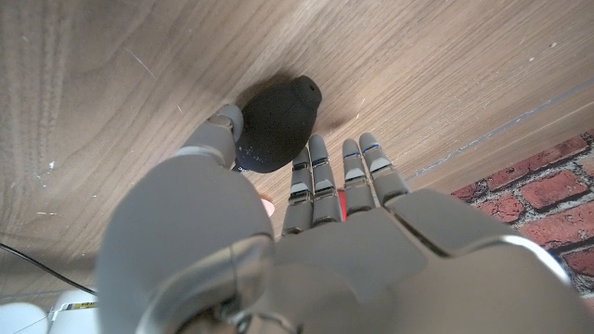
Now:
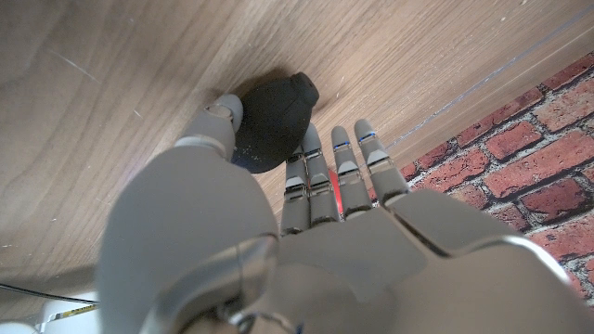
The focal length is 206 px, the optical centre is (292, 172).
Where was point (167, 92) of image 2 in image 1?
[206, 93]
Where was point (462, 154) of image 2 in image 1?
[493, 198]
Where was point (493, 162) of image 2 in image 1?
[529, 211]
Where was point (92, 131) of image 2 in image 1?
[141, 119]
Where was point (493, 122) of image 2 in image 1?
[529, 167]
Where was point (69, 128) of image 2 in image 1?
[124, 114]
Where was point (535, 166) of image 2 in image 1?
[581, 221]
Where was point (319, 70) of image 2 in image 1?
[342, 89]
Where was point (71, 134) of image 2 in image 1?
[125, 120]
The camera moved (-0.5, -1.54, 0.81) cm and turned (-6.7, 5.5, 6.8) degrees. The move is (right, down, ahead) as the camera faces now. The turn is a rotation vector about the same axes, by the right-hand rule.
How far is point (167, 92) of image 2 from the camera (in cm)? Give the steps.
Match in image 1: (206, 93)
Lens distortion: small, but non-square pixels can throw off triangulation
Estimated depth: about 13.1 cm
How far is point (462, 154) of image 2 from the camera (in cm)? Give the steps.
Match in image 1: (493, 198)
Lens distortion: small
Without the rotation = (493, 198) rotated by (6.7, -5.5, -6.8) degrees = (458, 152)
Disparity in x = 458 - 462 = -4 px, too small to triangulate
Estimated depth: about 52.9 cm
